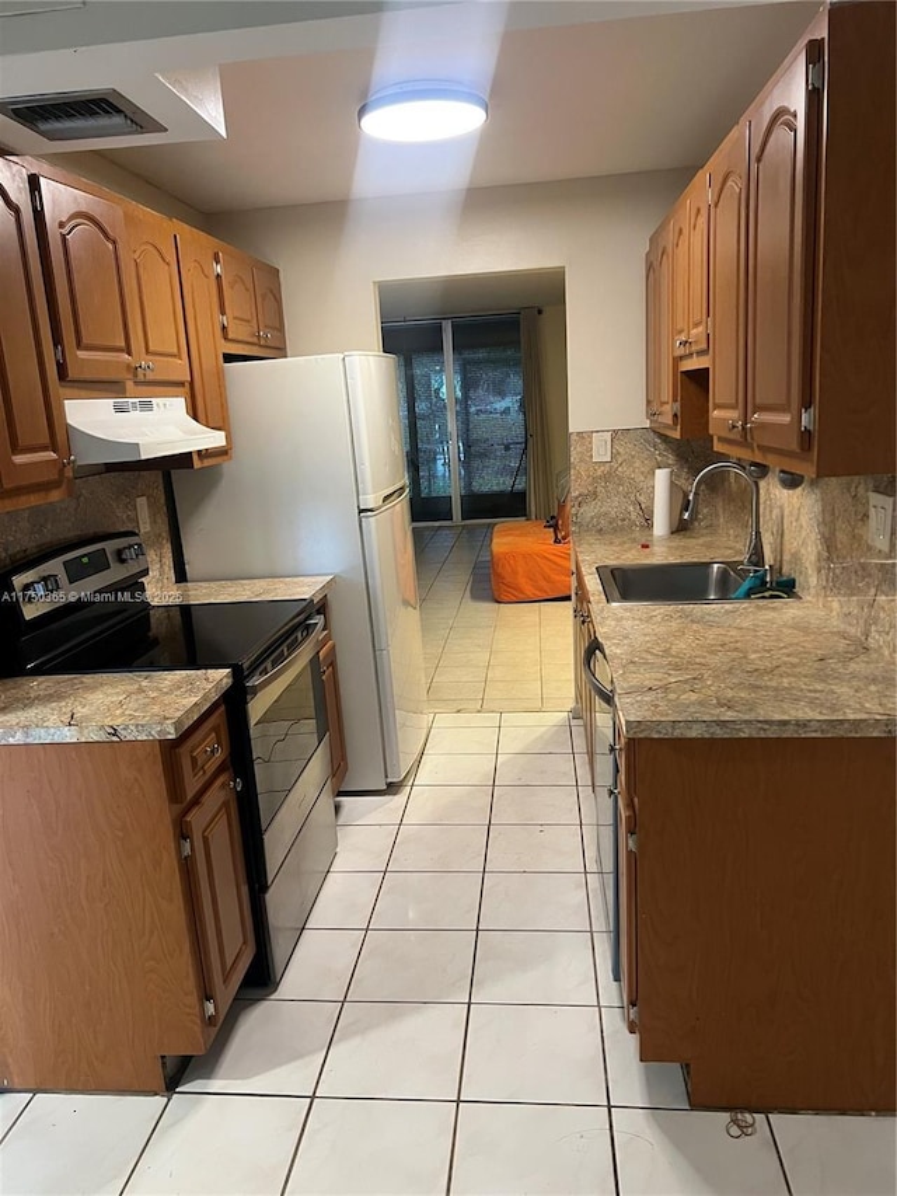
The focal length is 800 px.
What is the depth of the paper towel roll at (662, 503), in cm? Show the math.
Opposite edges: (661, 468), (661, 538)
Physical span: about 28.6 cm
Span in pixels = 538 - 468 = 70 px
Depth = focal length * physical span / span in pixels = 800 * 28.6 / 70 = 326.9 cm
